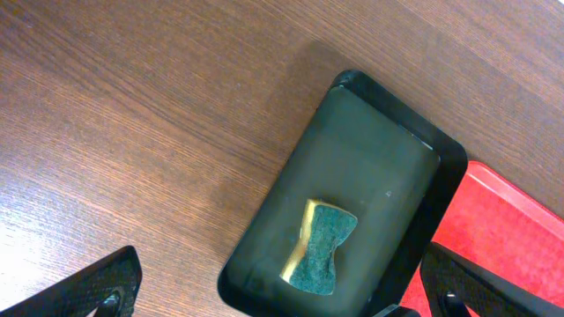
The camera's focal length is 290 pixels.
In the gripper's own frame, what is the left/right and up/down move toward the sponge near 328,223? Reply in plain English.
The gripper should go 4.7 cm right and 12.1 cm down.
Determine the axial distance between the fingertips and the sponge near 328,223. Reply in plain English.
Still 17.0 cm.
